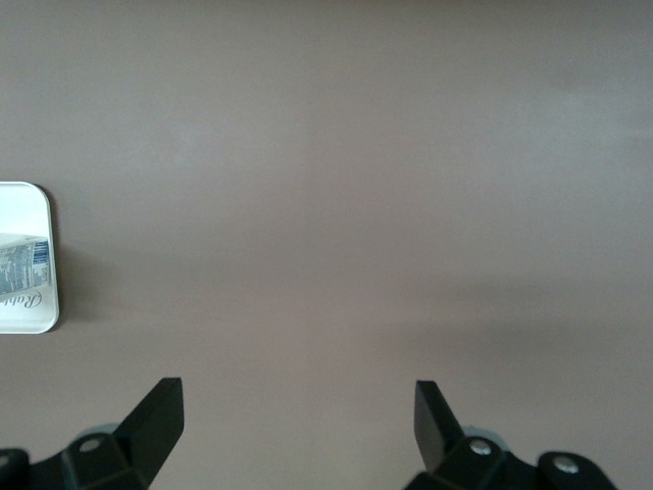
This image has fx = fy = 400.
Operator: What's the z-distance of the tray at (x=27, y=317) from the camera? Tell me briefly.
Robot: It's about 0.578 m away.
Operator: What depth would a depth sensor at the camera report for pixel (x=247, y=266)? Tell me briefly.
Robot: 0.571 m, roughly.
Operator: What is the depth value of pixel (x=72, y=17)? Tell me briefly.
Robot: 0.526 m.
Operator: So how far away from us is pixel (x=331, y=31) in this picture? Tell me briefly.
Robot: About 0.525 m from the camera.
